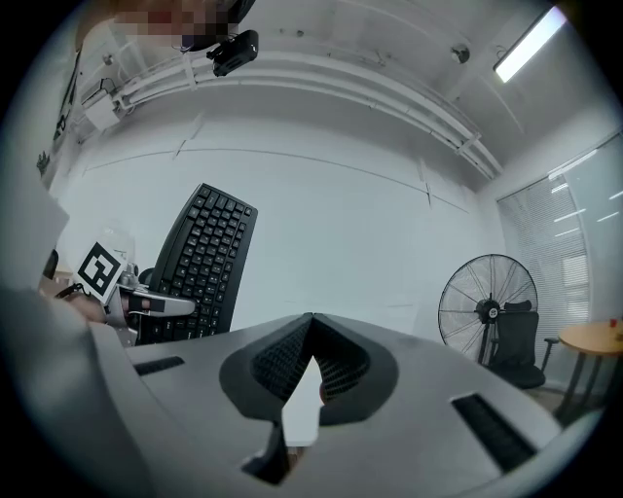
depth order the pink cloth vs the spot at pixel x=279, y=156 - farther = no pink cloth in this image
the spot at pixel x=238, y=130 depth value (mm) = 1064
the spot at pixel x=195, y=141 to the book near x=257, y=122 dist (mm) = not in frame
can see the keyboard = yes
